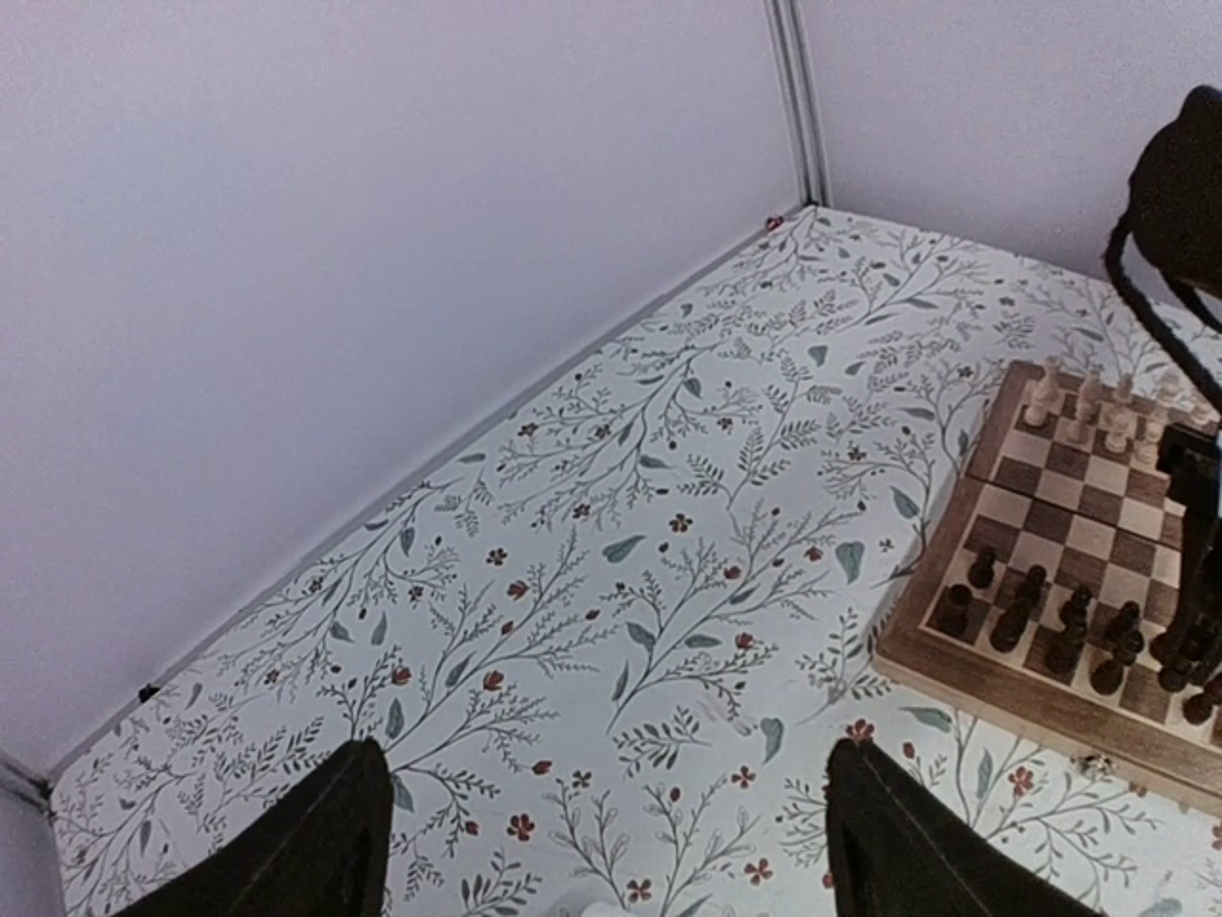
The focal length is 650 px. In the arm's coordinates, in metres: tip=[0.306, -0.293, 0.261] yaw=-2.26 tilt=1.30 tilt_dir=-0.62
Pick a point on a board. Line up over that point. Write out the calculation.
Board: at (1083, 511)
Spot straight below the gripper: below the image
Gap right in the image ~ 0.254 m
Gap up in the image ~ 0.191 m
Image right, in the arm's axes = (cos(yaw), sin(yaw)) = (cos(-2.26), sin(-2.26)) = (-0.636, -0.772)
Image up, in the arm's axes = (-sin(yaw), cos(yaw)) = (0.772, -0.636)
Move = gap right * image right + gap up * image up = 0.254 * (-0.636, -0.772) + 0.191 * (0.772, -0.636) = (-0.014, -0.318) m
New position = tip + move = (0.306, -0.293) + (-0.014, -0.318) = (0.292, -0.611) m
Distance to move = sqrt((-0.014)**2 + (-0.318)**2) = 0.318 m
Lined up to begin with (within 0.02 m)? 0.318 >= 0.02, so no
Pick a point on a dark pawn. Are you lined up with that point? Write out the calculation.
Dark pawn: at (982, 568)
Spot straight below the gripper: below the image
Gap right in the image ~ 0.163 m
Gap up in the image ~ 0.160 m
Image right, in the arm's axes = (cos(yaw), sin(yaw)) = (cos(-2.26), sin(-2.26)) = (-0.636, -0.772)
Image up, in the arm's axes = (-sin(yaw), cos(yaw)) = (0.772, -0.636)
Move = gap right * image right + gap up * image up = 0.163 * (-0.636, -0.772) + 0.160 * (0.772, -0.636) = (0.020, -0.228) m
New position = tip + move = (0.306, -0.293) + (0.020, -0.228) = (0.326, -0.521) m
Distance to move = sqrt(0.020**2 + (-0.228)**2) = 0.229 m
Lined up (within 0.02 m)? 0.229 >= 0.02, so no
